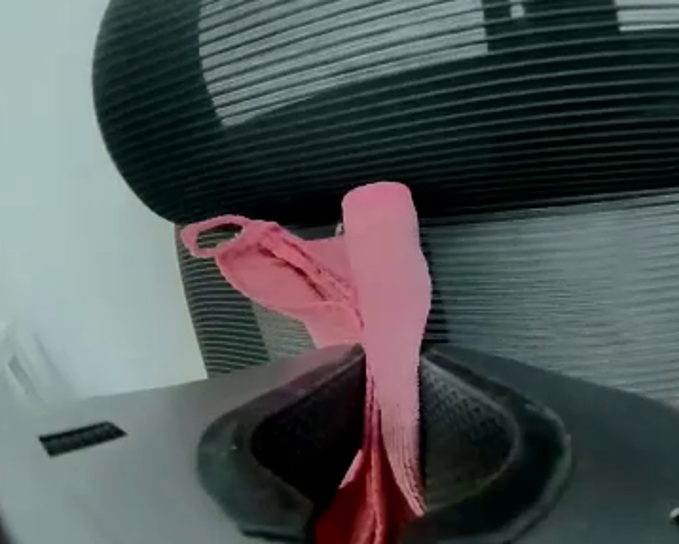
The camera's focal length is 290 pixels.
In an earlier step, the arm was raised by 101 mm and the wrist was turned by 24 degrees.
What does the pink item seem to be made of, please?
It seems to be made of soft fabric.
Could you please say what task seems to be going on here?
Gripping and moving a pink cloth item
Say whether the pink cloth at (382, 289) is located less than 50 millimetres from the camera that shot this. Reply YES or NO.
NO
Give me the direct distance from pixel (642, 353) to the pink cloth at (382, 289). [millimetres]
118 millimetres
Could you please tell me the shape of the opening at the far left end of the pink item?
Roughly oval
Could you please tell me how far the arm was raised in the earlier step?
101 mm
